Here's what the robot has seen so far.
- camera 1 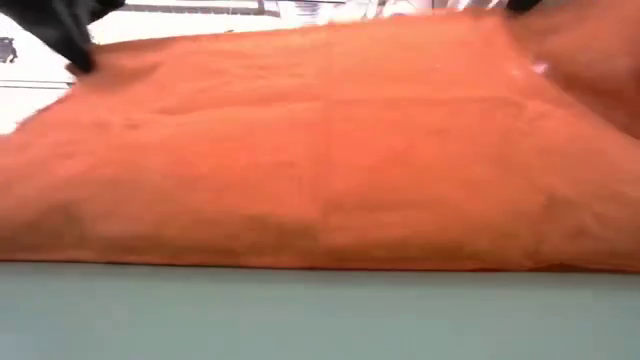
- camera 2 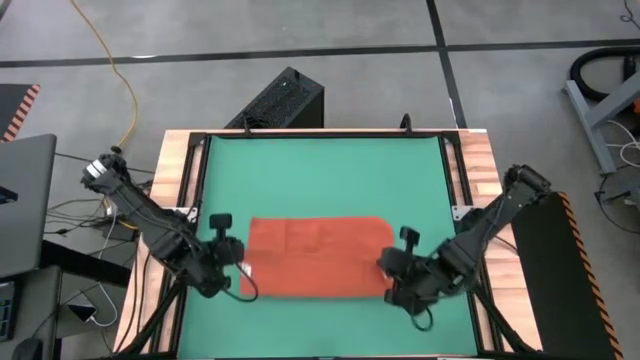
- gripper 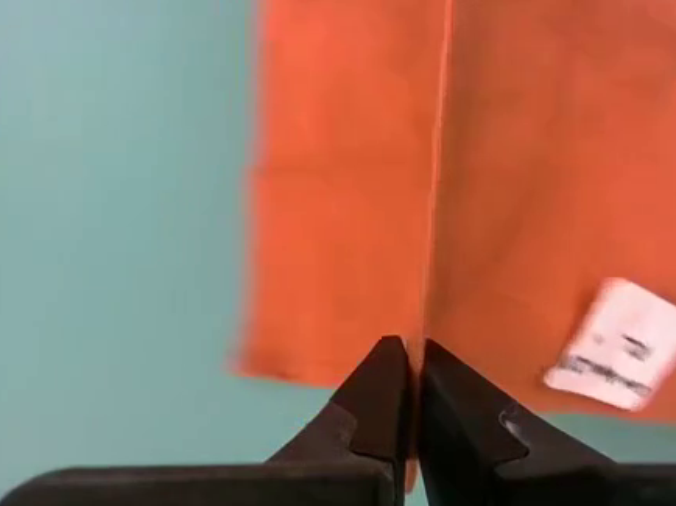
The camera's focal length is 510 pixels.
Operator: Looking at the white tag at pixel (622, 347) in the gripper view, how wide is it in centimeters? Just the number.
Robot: 4.2
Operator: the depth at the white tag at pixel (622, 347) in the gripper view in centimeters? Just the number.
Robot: 22.6
